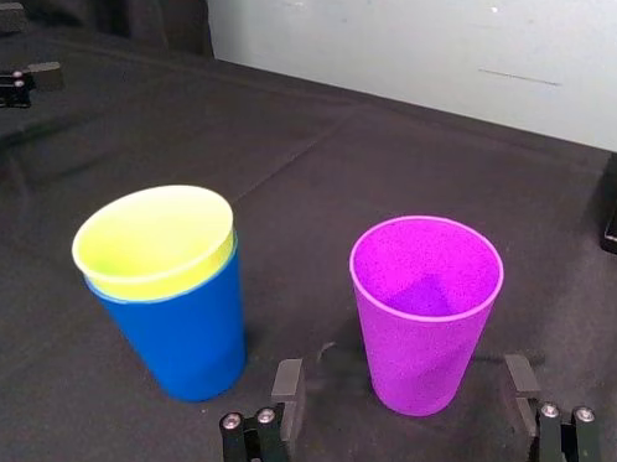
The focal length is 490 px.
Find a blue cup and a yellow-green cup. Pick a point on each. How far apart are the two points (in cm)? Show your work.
Blue cup: at (182, 328), depth ≈ 20.0 cm
Yellow-green cup: at (157, 238), depth ≈ 23.4 cm
Difference across the image ≈ 4.4 cm
Depth difference = 23.4 − 20.0 = 3.4 cm
Total distance = √(difference across the image² + depth difference²) = √(4.4² + 3.4²) = 5.6 cm
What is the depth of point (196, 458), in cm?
21.9
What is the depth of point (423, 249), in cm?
23.5
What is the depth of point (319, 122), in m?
0.493
